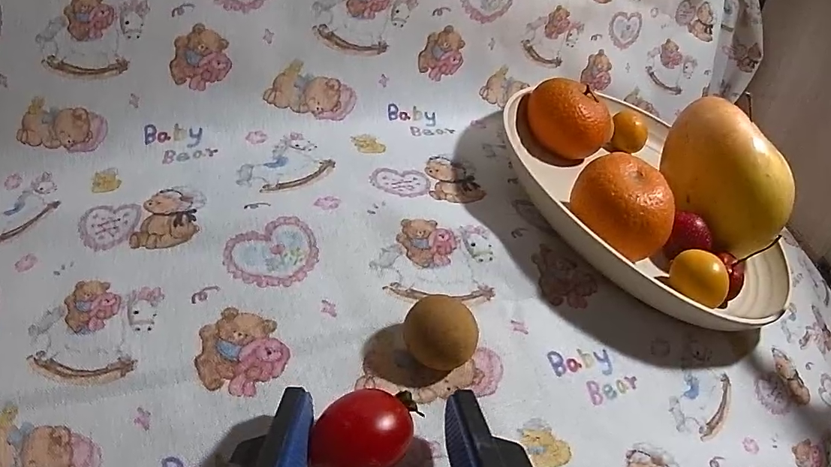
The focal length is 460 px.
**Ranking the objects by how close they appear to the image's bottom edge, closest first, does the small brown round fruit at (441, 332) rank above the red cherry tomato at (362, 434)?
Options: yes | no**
no

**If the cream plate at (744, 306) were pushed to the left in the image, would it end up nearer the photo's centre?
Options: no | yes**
yes

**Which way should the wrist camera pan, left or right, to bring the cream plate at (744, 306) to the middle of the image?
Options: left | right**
right

